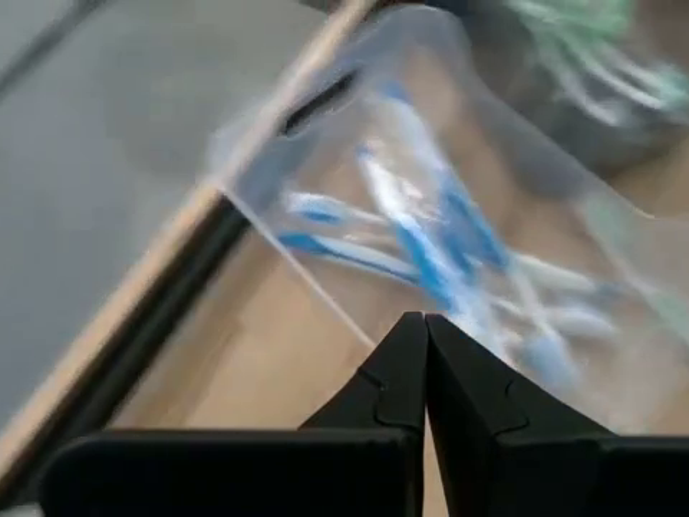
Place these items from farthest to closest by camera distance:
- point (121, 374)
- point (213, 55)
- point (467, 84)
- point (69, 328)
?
1. point (213, 55)
2. point (69, 328)
3. point (467, 84)
4. point (121, 374)

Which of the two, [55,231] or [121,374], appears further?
[55,231]

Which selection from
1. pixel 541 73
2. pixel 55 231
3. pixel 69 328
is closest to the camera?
pixel 541 73

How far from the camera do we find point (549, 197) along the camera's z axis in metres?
0.268

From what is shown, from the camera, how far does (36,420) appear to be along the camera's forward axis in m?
0.226

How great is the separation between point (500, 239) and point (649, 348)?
0.097 metres

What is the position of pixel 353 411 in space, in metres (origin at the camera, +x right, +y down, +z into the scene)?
(0.001, 0.021, 0.063)

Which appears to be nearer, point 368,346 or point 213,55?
point 368,346

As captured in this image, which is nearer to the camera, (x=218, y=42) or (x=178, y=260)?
(x=178, y=260)

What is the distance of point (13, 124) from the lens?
1.389 metres

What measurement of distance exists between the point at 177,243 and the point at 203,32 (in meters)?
1.444

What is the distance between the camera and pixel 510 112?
27.3cm

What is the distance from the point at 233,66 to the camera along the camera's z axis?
141.4 centimetres

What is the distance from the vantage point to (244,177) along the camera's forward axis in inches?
9.41

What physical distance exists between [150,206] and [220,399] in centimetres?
112.8

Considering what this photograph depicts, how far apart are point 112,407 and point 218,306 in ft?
0.230

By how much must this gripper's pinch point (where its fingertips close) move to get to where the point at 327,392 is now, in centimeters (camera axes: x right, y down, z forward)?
(-2.7, 4.9, 13.0)

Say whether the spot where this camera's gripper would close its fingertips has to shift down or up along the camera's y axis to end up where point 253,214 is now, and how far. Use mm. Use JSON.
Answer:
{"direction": "up", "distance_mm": 43}

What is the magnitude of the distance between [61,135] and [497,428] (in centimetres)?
157.8

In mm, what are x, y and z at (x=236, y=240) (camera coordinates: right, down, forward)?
(-61, -10, 269)

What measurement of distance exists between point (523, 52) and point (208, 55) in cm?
137.1

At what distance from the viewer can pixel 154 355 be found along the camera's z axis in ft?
0.817

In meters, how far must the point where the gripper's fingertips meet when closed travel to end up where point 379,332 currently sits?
0.140

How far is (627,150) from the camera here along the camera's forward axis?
0.252 meters

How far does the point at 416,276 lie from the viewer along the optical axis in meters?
0.232

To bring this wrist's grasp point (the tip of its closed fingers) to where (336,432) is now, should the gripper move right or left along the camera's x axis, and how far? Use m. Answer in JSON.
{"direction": "left", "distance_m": 0.020}

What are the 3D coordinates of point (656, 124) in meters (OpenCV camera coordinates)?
(0.178, -0.077, 0.250)
